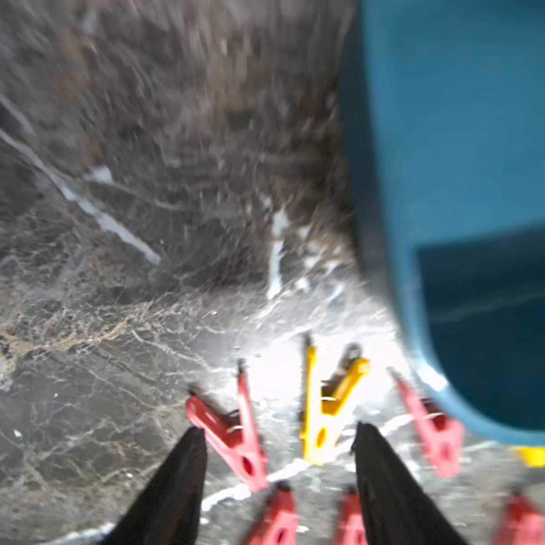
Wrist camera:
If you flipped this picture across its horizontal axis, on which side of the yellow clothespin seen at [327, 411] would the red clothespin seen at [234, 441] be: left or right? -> Left
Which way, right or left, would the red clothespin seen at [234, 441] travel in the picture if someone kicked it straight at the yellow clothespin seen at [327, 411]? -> Right
